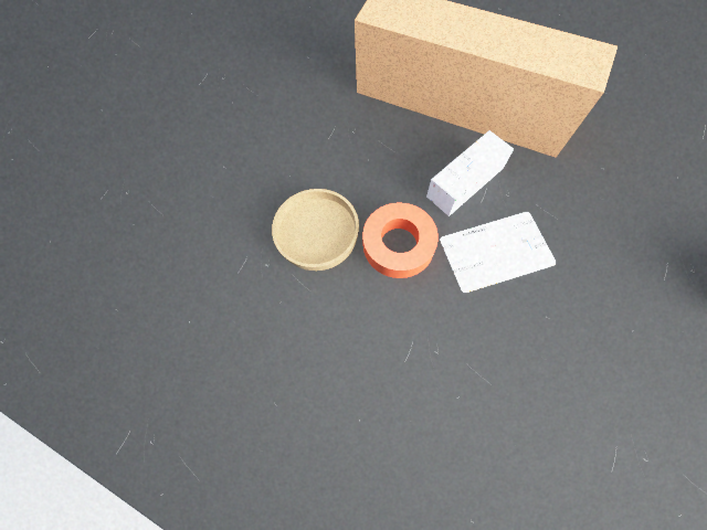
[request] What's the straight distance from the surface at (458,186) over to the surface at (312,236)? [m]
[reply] 0.134
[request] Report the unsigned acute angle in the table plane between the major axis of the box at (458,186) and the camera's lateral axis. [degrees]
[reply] 42
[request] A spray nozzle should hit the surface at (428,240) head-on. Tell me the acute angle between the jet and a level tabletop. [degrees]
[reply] 90
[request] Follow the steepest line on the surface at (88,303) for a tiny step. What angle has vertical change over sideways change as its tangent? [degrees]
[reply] 0
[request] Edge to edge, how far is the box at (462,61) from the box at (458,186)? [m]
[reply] 0.020
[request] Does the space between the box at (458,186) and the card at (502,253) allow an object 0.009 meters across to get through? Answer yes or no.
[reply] Yes.
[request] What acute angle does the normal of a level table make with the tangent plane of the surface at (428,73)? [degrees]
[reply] 0
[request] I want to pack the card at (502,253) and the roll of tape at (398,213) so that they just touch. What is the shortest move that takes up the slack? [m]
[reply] 0.006
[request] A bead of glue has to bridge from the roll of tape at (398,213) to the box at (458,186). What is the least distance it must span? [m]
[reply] 0.021
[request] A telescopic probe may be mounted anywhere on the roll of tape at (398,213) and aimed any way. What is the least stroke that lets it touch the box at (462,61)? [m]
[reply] 0.113
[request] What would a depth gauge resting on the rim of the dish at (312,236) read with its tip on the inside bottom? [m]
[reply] 0.010
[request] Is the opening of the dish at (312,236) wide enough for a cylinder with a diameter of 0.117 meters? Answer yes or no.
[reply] No.
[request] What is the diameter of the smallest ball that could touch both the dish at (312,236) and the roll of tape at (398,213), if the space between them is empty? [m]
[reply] 0.005
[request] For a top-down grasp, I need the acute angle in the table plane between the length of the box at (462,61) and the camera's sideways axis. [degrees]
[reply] 25
